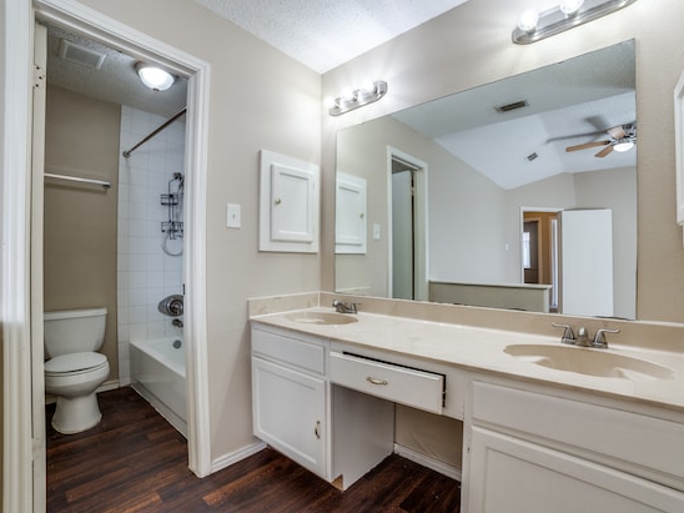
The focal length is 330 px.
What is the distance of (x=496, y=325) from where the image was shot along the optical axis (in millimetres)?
1492

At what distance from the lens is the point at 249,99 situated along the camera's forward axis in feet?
6.05

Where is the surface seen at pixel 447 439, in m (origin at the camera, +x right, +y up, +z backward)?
(0.52, -0.91, -1.65)

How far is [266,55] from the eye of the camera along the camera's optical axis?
6.34ft

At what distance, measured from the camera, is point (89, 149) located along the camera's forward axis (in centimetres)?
261

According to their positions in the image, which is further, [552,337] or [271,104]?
[271,104]

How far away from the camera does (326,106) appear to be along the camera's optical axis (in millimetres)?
2235

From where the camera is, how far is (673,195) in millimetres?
1131

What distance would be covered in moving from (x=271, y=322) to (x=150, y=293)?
5.86ft

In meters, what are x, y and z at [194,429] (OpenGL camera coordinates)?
(-0.73, -0.86, -1.65)

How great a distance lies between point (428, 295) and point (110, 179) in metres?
2.64

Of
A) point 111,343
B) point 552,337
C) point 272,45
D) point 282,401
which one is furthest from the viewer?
point 111,343

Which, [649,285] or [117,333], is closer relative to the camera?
[649,285]

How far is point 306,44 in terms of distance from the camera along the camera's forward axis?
1.94m

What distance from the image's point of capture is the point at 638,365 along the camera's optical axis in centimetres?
106

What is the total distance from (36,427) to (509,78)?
240cm

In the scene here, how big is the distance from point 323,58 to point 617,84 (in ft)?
5.01

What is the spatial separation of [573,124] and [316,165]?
4.62 ft

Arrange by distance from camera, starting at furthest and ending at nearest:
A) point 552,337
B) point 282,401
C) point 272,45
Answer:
point 272,45, point 282,401, point 552,337

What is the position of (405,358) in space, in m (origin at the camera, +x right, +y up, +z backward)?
(0.23, -0.37, -1.19)

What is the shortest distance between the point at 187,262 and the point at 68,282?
1563 millimetres

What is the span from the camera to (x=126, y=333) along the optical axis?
9.12 ft

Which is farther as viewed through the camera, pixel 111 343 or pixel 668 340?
pixel 111 343
